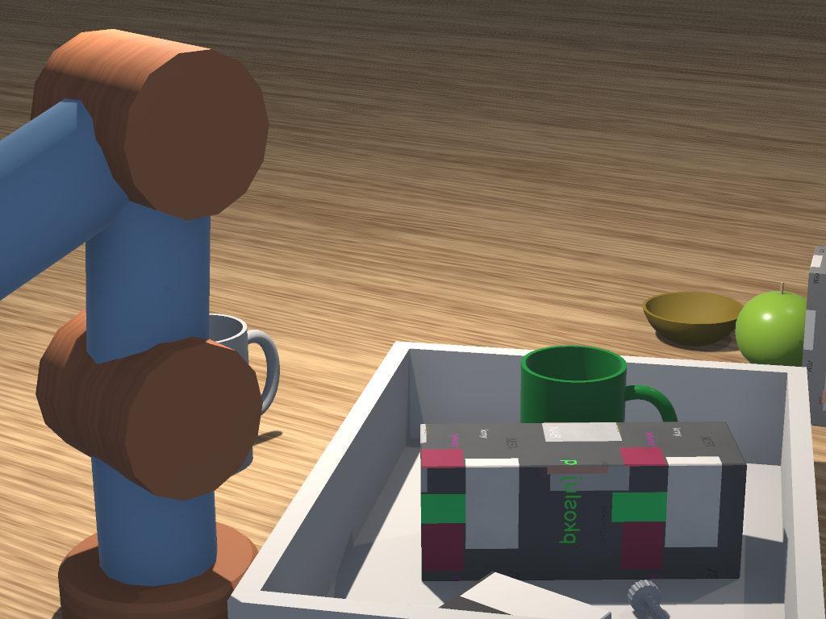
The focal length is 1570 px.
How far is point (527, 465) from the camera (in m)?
0.949
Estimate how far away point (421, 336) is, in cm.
141.1
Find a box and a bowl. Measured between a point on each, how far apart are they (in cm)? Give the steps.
Box: at (581, 500), depth ≈ 95.6 cm
Bowl: at (694, 313), depth ≈ 142.6 cm
Difference across the image ≈ 19.1 cm
Depth difference = 142.6 - 95.6 = 47.0 cm
Distance = √(difference across the image² + depth difference²) = √(19.1² + 47.0²) = 50.7 cm
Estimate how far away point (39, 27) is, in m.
3.206
